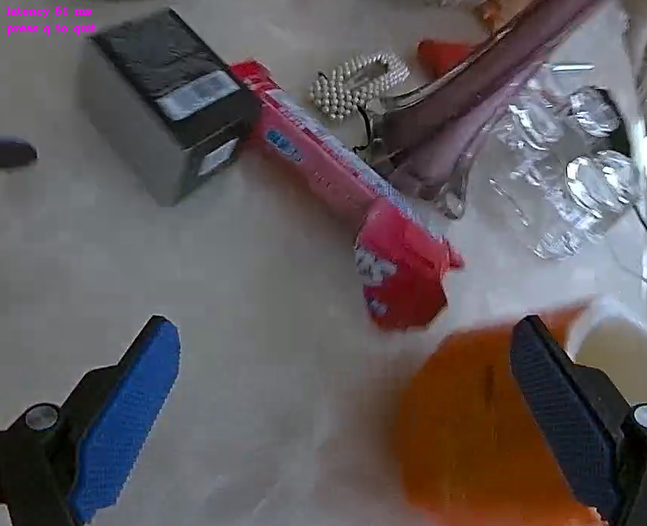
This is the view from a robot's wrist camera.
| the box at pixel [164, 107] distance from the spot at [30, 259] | 69 mm |
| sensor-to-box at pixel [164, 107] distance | 134 mm |
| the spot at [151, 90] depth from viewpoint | 134 mm |
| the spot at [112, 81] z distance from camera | 136 mm |
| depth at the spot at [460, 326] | 197 mm |
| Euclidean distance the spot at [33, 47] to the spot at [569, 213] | 293 mm |
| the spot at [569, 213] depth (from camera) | 244 mm |
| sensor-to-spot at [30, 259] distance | 136 mm |
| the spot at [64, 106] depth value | 161 mm |
